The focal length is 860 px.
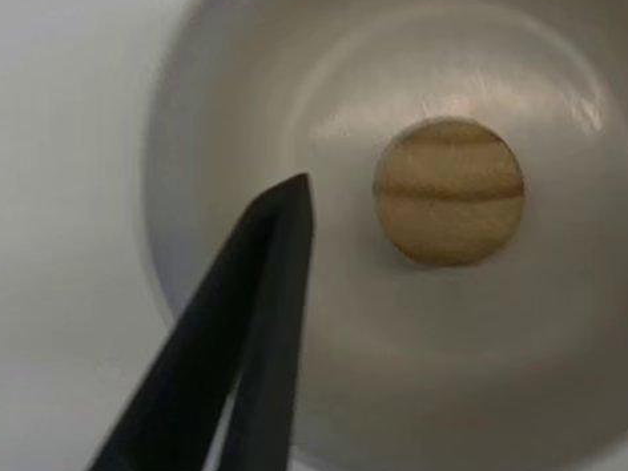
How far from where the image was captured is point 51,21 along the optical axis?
0.235 meters

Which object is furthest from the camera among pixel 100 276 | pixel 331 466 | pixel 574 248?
pixel 100 276

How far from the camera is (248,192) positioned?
20.7 cm

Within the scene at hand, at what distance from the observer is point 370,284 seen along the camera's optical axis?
21.6 centimetres

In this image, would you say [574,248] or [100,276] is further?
[100,276]

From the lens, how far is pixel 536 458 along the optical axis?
0.558 feet

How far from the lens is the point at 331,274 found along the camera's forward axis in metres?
0.217

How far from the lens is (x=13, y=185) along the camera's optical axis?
0.241 meters

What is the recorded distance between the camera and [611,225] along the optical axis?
19.7cm

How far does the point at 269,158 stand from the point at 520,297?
0.071 m

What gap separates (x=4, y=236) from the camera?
243mm

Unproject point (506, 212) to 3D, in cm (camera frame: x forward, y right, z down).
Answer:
(20.1, 4.6, -0.6)

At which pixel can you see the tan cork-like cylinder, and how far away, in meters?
(450,193), 0.201 meters

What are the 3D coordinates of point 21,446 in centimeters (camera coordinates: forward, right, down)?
(24.9, -7.9, 5.8)

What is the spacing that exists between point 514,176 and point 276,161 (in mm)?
58

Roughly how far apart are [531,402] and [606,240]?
0.140ft

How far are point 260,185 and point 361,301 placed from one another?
3.8 cm
